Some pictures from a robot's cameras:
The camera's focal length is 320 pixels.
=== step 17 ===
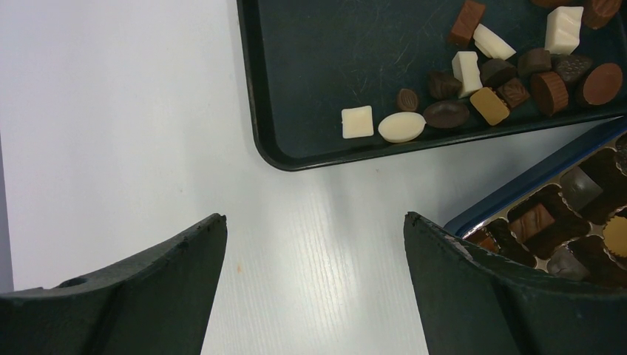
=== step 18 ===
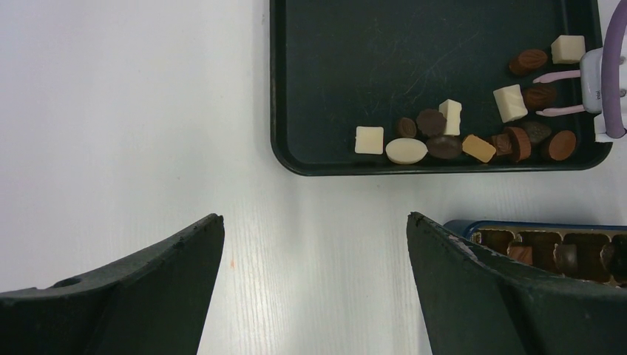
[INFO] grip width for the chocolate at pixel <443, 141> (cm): 3.3
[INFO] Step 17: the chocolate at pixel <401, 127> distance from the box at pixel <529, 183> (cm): 10.6
